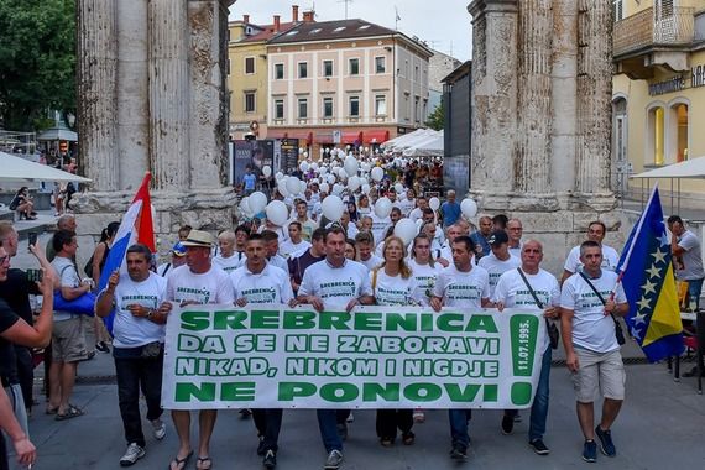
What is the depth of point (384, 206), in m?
13.69
